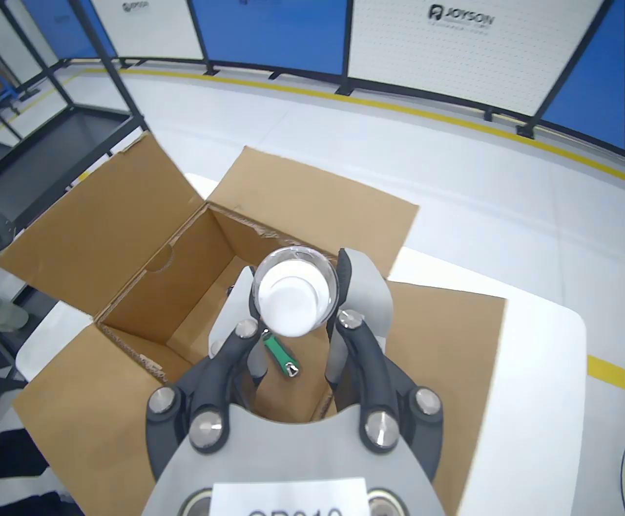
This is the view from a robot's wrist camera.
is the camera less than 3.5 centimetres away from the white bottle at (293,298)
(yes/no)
no
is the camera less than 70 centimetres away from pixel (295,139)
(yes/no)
no
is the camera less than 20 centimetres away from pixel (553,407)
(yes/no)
no
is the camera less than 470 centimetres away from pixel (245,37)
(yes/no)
yes
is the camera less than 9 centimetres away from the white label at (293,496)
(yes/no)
yes
